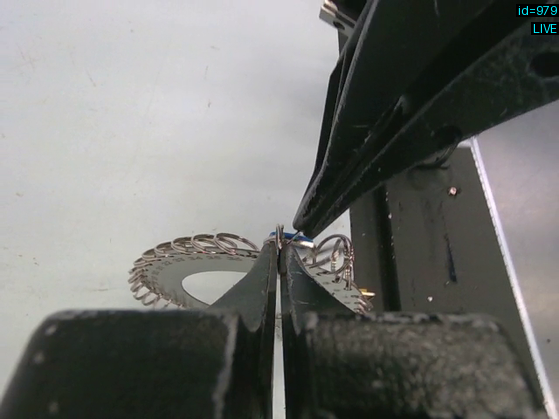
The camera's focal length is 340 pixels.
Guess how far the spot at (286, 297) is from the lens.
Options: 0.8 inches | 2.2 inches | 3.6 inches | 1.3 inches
3.6 inches
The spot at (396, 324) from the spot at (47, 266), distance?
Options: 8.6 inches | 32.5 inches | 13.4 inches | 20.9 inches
13.4 inches
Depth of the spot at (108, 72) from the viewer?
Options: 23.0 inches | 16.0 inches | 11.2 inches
16.0 inches
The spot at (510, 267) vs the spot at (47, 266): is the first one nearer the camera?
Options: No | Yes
No
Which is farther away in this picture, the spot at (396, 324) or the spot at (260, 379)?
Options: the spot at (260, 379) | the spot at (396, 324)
the spot at (260, 379)
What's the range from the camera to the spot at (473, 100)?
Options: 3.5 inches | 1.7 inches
3.5 inches
